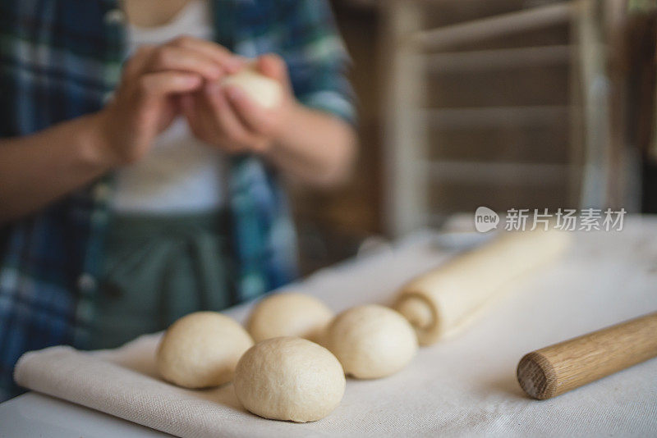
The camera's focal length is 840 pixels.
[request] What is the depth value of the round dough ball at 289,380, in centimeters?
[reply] 56 cm
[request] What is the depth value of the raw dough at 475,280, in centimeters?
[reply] 73 cm
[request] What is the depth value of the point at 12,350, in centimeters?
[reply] 66 cm
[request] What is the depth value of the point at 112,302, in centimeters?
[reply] 74 cm
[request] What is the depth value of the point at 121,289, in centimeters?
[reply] 74 cm
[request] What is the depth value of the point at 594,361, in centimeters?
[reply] 58 cm
